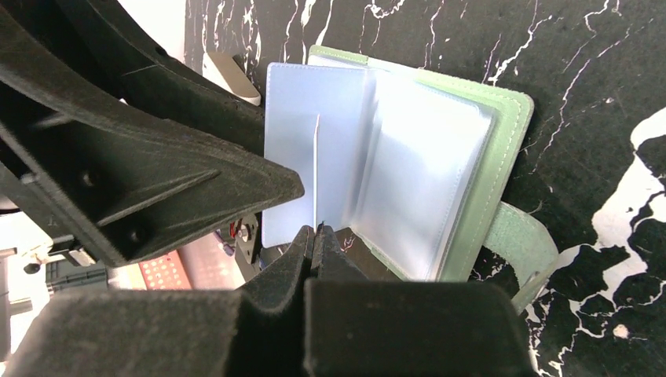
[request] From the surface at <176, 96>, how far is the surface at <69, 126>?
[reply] 49 mm
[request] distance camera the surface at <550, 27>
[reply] 118 mm
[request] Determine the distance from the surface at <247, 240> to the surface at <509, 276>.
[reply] 297 mm
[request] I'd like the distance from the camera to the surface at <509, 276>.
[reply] 141 mm
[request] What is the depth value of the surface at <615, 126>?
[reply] 107 mm
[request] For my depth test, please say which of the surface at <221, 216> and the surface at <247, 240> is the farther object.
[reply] the surface at <247, 240>
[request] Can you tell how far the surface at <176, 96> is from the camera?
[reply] 157 mm
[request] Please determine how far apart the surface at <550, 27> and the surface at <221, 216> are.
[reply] 144 mm
